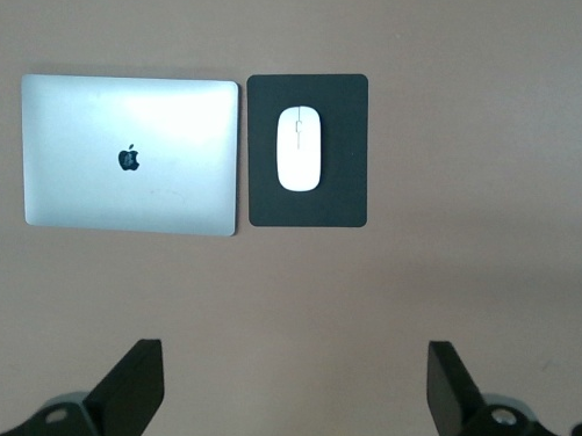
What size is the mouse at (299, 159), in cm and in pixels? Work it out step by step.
Real span: about 11.4 cm
Edges: (299, 106), (299, 190)
Span in the image = 190 - 106 = 84 px
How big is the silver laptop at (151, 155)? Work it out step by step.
Real span: about 30.4 cm
Edges: (23, 151), (236, 158)
Span in the image = sqrt((236 - 23)^2 + (158 - 151)^2) = 213 px
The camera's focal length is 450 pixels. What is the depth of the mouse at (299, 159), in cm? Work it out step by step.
Depth = focal length * real span / span in the image = 450 * 11.4 / 84 = 61.1 cm
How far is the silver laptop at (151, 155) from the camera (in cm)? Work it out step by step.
Depth = focal length * real span / span in the image = 450 * 30.4 / 213 = 64.2 cm
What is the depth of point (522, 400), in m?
0.64
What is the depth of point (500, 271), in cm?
62.5
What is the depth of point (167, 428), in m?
0.67
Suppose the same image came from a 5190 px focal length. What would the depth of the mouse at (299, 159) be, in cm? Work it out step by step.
Depth = focal length * real span / span in the image = 5190 * 11.4 / 84 = 704.4 cm
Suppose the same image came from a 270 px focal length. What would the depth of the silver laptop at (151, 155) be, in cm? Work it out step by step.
Depth = focal length * real span / span in the image = 270 * 30.4 / 213 = 38.5 cm
